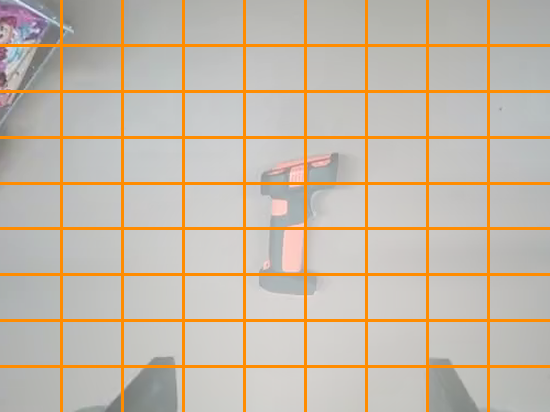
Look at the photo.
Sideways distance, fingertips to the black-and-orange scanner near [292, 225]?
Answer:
Left by 0.043 metres.
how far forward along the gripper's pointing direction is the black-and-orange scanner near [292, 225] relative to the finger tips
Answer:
Around 0.396 metres.
